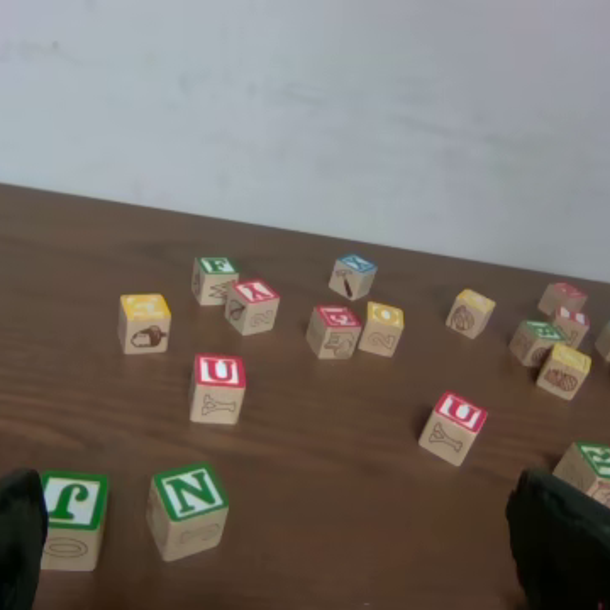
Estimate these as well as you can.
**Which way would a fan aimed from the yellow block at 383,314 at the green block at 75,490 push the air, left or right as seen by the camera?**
left

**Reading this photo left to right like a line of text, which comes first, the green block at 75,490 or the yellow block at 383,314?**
the green block

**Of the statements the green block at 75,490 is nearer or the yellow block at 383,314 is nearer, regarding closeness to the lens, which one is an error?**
the yellow block is nearer

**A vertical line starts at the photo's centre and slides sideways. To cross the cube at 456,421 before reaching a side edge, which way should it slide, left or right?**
right

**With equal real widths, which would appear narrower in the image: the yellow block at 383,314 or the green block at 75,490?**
the yellow block

